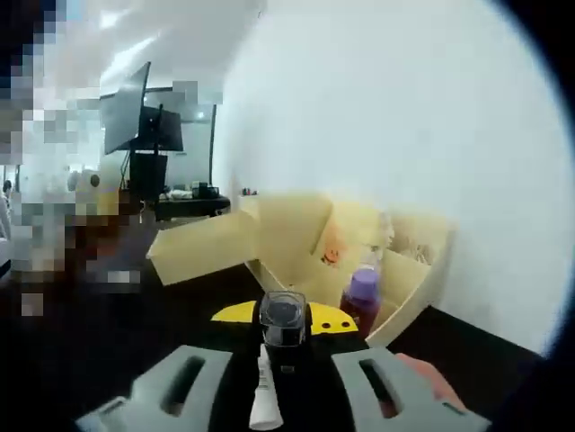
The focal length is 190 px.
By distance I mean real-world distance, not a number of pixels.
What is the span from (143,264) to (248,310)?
1.321 ft

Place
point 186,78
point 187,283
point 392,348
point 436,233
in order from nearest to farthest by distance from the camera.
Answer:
point 392,348 → point 436,233 → point 187,283 → point 186,78

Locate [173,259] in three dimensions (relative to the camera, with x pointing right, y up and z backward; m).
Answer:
(-0.163, -0.065, -0.239)

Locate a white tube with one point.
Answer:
[263,396]

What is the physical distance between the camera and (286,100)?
2.114 feet

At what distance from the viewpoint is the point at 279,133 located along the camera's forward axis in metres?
0.70

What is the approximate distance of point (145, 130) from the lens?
918 millimetres

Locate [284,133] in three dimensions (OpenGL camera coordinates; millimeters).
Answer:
(-4, 307, -670)

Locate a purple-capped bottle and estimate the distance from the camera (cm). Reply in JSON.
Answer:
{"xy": [361, 297], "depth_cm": 15.0}

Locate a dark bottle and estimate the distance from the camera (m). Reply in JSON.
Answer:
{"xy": [283, 322], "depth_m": 0.089}

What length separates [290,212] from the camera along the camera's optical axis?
0.31 meters

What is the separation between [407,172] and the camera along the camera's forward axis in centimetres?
28.0

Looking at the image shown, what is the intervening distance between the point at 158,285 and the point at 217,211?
1.28 metres

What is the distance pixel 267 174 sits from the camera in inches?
32.37

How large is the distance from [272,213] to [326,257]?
0.11 metres

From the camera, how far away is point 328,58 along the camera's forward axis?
40.8cm

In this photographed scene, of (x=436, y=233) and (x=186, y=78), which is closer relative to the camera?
(x=436, y=233)

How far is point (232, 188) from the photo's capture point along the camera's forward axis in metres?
1.43

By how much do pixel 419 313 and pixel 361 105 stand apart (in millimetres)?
422

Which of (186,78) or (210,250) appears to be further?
(186,78)
